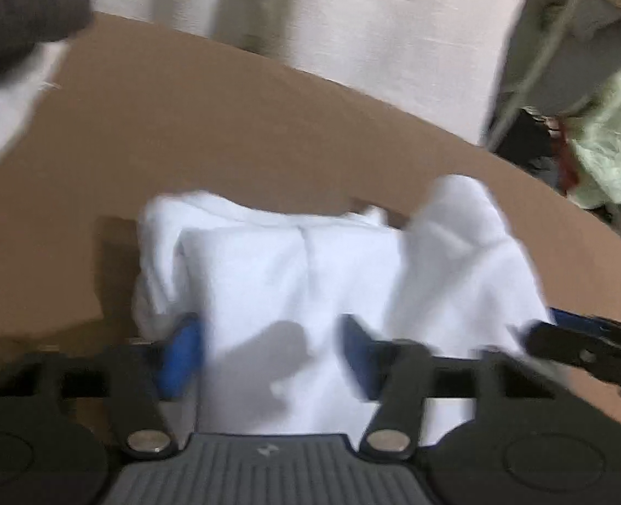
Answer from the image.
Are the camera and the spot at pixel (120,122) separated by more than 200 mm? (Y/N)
Y.
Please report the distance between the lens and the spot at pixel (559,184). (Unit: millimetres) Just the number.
975
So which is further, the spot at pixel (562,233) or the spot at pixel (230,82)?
spot at pixel (562,233)
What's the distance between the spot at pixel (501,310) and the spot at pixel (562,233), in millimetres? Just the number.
408
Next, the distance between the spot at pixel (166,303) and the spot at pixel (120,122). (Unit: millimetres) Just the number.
183
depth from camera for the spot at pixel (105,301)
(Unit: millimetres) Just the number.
189
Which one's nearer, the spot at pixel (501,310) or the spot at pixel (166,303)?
spot at pixel (166,303)
